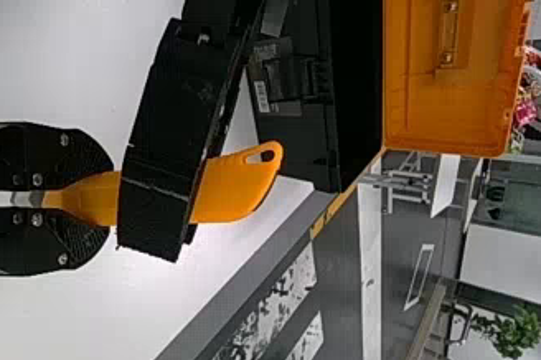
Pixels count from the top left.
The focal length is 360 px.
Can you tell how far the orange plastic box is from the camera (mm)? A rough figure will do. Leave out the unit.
546
